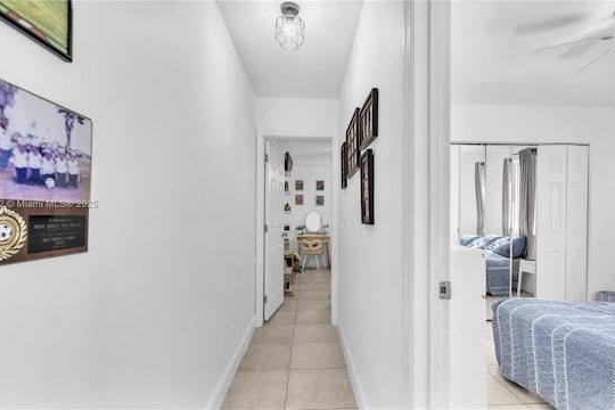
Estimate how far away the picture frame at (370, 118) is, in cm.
177.8
